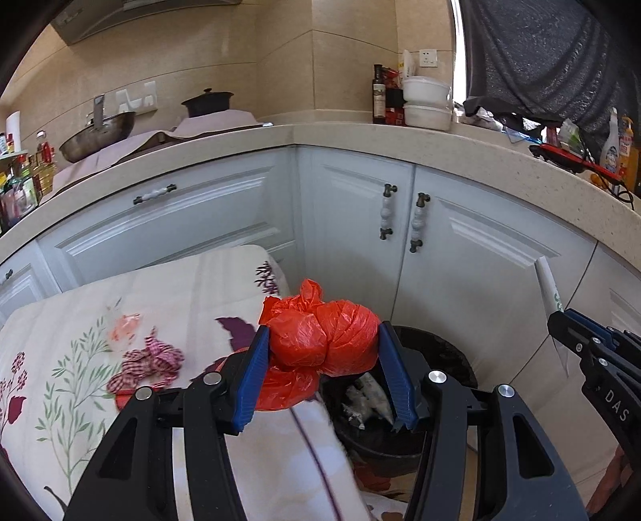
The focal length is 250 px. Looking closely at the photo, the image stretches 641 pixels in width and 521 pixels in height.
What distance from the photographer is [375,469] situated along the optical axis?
0.944 ft

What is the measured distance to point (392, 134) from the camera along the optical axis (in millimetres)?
377

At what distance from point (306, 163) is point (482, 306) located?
0.586 meters

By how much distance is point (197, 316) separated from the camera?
0.256 meters

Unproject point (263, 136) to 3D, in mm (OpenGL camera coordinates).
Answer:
(-161, 358, -580)

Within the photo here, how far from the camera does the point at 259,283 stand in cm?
30.8

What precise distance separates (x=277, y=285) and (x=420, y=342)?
32.2 cm

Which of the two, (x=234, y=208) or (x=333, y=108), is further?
(x=333, y=108)

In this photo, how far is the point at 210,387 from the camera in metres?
0.068

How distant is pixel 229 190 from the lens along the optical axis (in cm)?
61.7

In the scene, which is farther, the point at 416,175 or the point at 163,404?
the point at 416,175

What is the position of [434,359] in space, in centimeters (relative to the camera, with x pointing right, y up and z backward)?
(22.4, -18.3, -43.9)

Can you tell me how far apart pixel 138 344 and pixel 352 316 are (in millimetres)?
256

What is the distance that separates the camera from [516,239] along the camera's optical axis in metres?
0.293

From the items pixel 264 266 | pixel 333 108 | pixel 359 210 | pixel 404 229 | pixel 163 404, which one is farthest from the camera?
pixel 333 108

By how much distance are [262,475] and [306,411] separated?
64 mm

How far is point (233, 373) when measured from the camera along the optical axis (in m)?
0.079
